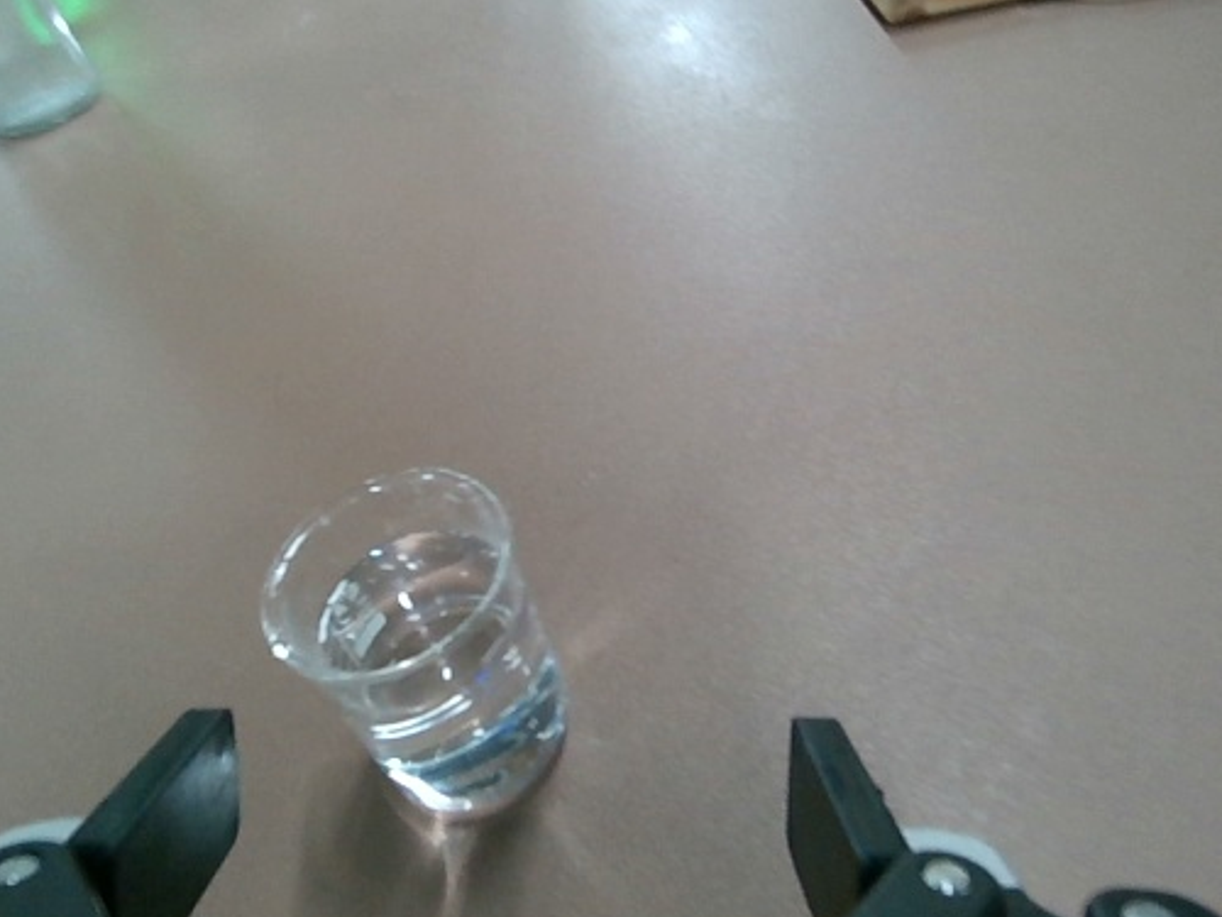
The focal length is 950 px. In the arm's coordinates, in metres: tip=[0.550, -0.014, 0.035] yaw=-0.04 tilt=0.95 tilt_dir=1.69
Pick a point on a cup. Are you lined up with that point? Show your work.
Cup: pixel (394, 595)
Where the gripper would land if lowered vertically: (572, 827)
Gap right in the picture ≈ -0.034 m
Gap up in the picture ≈ 0.042 m
Picture right, in the arm's axes = (cos(yaw), sin(yaw)) = (cos(-0.04), sin(-0.04)) = (0.999, -0.040)
Picture up, in the arm's axes = (-sin(yaw), cos(yaw)) = (0.040, 0.999)
Move = gap right × picture right + gap up × picture up = -0.034 × (0.999, -0.040) + 0.042 × (0.040, 0.999) = (-0.032, 0.043) m
Goal = tip + move = (0.550, -0.014) + (-0.032, 0.043) = (0.518, 0.029) m
Length of the move = √((-0.032)² + 0.043²) = 0.054 m
Lined up (within 0.02 m)? 0.054 ≥ 0.02, so no
